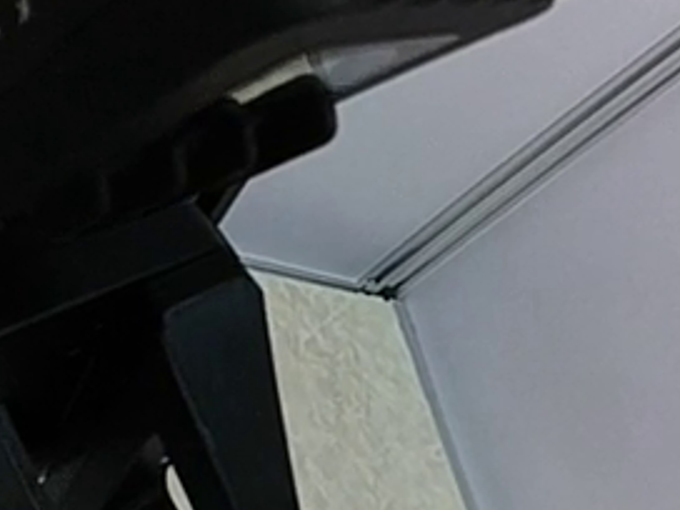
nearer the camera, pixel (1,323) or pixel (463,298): pixel (1,323)
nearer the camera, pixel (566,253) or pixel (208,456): pixel (208,456)
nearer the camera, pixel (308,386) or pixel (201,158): pixel (201,158)
